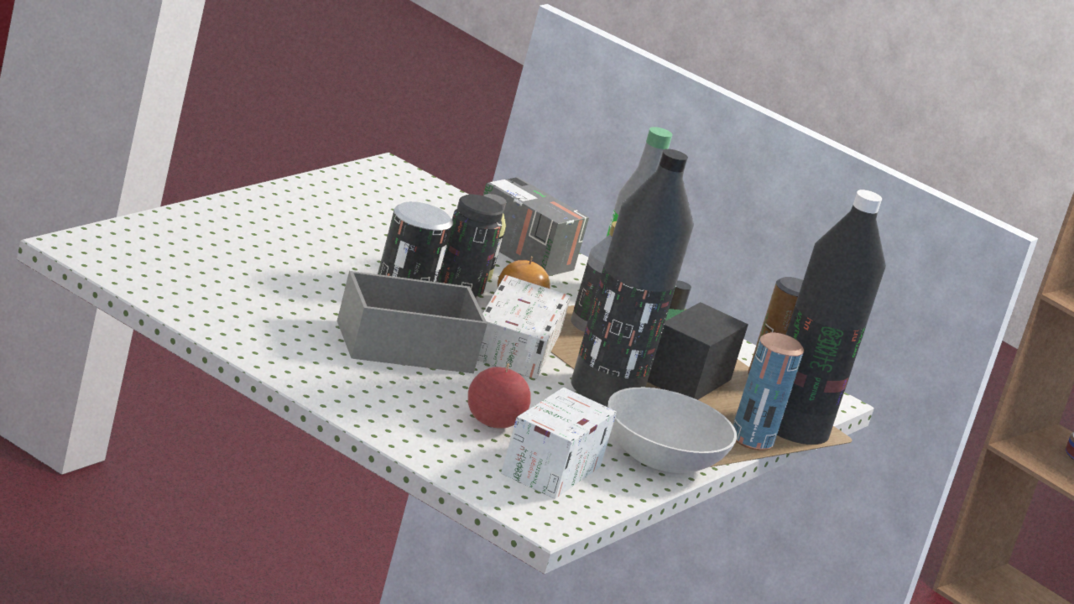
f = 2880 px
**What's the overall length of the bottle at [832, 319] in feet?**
1.0 feet

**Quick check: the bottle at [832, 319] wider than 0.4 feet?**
no

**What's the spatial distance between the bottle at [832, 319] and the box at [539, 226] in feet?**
1.6 feet

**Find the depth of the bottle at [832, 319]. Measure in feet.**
11.1 feet

